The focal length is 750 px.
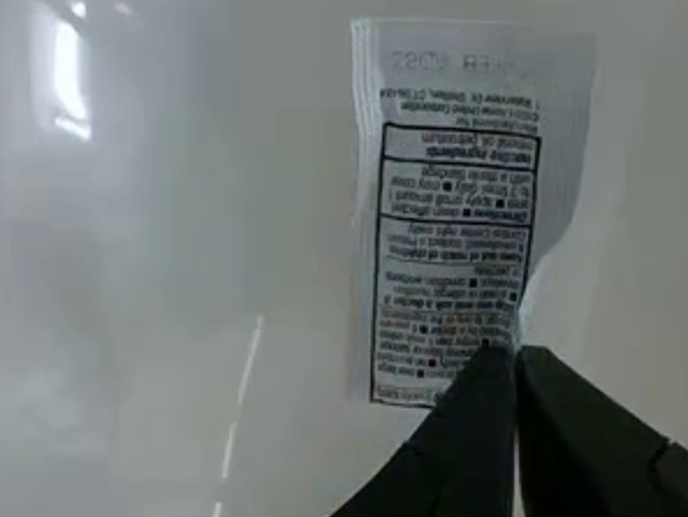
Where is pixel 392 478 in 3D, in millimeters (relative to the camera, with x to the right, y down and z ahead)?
(5, 20, 68)

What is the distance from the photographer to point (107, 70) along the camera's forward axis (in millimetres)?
132

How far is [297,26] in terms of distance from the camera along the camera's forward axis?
0.447 feet

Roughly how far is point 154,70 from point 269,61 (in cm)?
1.9

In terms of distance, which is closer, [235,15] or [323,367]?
[235,15]

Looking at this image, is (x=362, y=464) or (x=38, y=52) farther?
(x=362, y=464)

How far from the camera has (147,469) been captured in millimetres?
160

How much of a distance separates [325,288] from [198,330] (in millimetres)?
26

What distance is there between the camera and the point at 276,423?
6.42 inches

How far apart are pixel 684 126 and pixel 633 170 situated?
1.3cm

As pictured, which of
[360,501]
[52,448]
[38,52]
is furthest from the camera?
[52,448]

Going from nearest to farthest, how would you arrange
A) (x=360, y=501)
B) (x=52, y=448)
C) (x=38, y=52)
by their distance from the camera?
(x=360, y=501), (x=38, y=52), (x=52, y=448)

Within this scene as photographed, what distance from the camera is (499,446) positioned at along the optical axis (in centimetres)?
7.3

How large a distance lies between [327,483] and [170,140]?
0.082 meters

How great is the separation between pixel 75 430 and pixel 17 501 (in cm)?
1.9

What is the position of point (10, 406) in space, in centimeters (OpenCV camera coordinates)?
(-6.1, 2.8, 15.0)

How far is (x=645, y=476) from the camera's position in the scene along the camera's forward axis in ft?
0.212

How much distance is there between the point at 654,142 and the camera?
0.145 m

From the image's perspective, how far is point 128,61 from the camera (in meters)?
0.133

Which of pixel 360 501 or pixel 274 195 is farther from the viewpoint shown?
pixel 274 195

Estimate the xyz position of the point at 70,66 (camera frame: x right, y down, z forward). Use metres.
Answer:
(-0.044, -0.032, 0.131)

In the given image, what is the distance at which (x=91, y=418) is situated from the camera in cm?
15.3

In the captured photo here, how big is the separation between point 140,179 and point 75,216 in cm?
1.3
